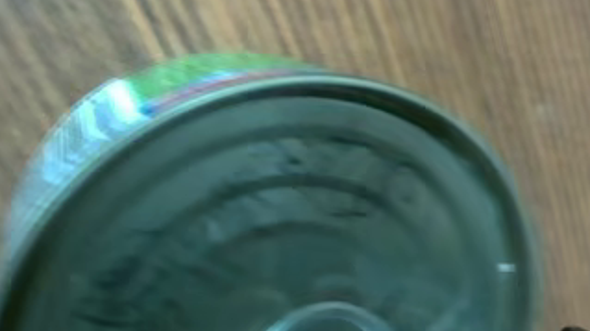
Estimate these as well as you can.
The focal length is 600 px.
Query: Along the viewing direction, how far away is the spot at pixel <141, 69>?
a) 7 inches
b) 4 inches
Result: b) 4 inches
Query: Straight-line distance, the spot at pixel <141, 69> to the spot at pixel <542, 189>?
a) 6 inches
b) 3 inches
Result: b) 3 inches
Query: The spot at pixel <417, 58> and the spot at pixel <542, 189>: which is further from the camera?
a) the spot at pixel <542, 189>
b) the spot at pixel <417, 58>
Result: a) the spot at pixel <542, 189>
Query: Estimate the distance between the camera and the spot at pixel <524, 41>.
a) 8 inches
b) 14 inches
c) 24 inches
d) 5 inches
Result: d) 5 inches
Query: Let me know the depth of the spot at pixel <156, 21>.
a) 4 inches
b) 7 inches
Result: a) 4 inches
Query: What depth would a depth sensor at the camera report for the spot at pixel <169, 80>?
a) 6 inches
b) 4 inches
c) 2 inches
Result: b) 4 inches
Query: So how far away from us is the spot at pixel <298, 19> in this picture?
a) 3 inches
b) 4 inches
Result: b) 4 inches
Query: how far is the spot at pixel <169, 80> from the spot at pixel <298, 19> in real life
a) 3 inches
b) 1 inch
c) 2 inches
Result: b) 1 inch
